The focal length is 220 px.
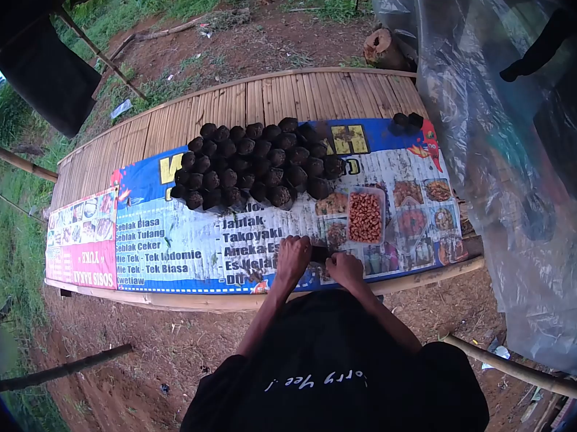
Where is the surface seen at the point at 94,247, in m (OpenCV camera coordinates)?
(-0.949, 0.150, 0.774)

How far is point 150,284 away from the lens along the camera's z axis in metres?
0.708

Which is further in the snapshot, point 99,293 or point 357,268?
point 99,293

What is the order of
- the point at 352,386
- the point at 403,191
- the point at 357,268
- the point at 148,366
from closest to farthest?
the point at 352,386 < the point at 357,268 < the point at 403,191 < the point at 148,366

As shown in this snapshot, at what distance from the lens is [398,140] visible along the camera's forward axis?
2.358 feet

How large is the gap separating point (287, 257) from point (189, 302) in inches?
16.82

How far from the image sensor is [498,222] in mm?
679

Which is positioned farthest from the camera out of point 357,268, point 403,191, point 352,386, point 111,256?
point 111,256

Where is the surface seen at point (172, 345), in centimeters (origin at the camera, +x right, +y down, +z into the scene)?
(-94.7, 104.3, 141.5)

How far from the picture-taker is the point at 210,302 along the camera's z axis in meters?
0.676

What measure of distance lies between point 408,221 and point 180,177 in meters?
0.773

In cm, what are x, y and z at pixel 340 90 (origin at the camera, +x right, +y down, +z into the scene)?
(20.2, -50.2, 77.1)

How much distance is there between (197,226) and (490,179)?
1247mm

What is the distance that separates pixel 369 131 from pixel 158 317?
76.44 inches

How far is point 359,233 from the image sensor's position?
0.634 metres

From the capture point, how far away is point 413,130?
2.219ft

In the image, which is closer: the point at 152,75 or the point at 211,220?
the point at 211,220

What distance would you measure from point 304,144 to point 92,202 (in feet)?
3.600

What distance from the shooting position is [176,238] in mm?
724

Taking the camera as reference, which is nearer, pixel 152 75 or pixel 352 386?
pixel 352 386

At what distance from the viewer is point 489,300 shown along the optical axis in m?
1.174

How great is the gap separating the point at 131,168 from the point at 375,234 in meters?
1.024

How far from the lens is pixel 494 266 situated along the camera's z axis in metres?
0.716
